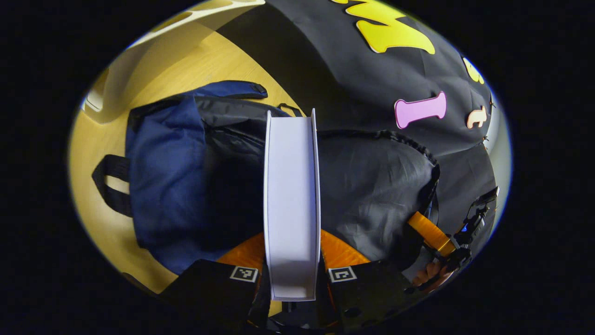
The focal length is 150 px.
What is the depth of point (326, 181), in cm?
15.2
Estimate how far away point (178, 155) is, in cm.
12.1
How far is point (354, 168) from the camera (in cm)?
15.0
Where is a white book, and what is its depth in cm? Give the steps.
Location: (290, 200)
Edges: (263, 206), (320, 205)
Span in pixels = sqrt((320 - 263)^2 + (206 - 205)^2) = 57 px
Actual span: about 4.0 cm
Distance from the camera = focal length * actual span / span in pixels = 150 * 4.0 / 57 = 10.5 cm
